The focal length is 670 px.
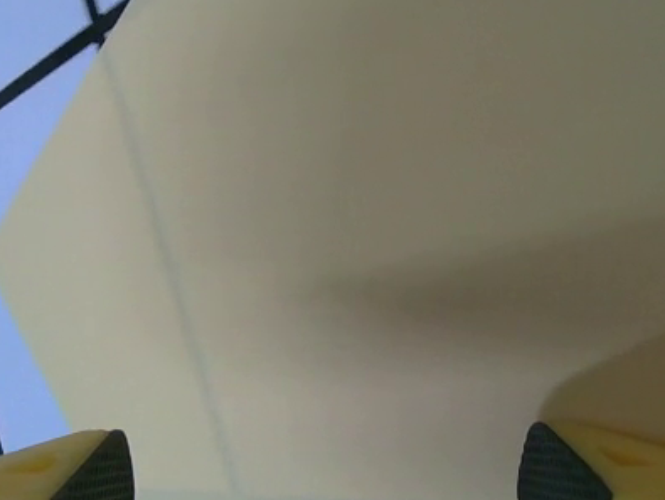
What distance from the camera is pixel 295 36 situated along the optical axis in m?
0.103

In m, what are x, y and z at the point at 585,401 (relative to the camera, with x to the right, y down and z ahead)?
(0.033, 0.020, 0.090)

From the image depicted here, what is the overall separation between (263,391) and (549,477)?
5.6 cm

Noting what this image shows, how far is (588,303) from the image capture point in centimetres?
8.7

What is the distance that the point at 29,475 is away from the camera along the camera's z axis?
76mm

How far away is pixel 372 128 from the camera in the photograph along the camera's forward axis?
99mm

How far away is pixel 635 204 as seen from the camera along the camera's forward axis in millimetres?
80

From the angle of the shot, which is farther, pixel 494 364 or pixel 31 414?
pixel 31 414

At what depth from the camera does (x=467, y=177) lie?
3.63 inches

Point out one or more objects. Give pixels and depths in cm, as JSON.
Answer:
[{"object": "sheet", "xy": [450, 142], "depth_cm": 9.2}]

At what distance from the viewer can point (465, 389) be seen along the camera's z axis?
100 millimetres

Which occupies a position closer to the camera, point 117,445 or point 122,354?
point 117,445

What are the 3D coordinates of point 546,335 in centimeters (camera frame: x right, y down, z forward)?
(2.9, 1.1, 9.1)

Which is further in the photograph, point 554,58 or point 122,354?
point 122,354

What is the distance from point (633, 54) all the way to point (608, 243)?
0.023 m

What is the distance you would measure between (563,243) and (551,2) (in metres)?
0.030

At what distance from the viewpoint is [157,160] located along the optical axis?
128 mm
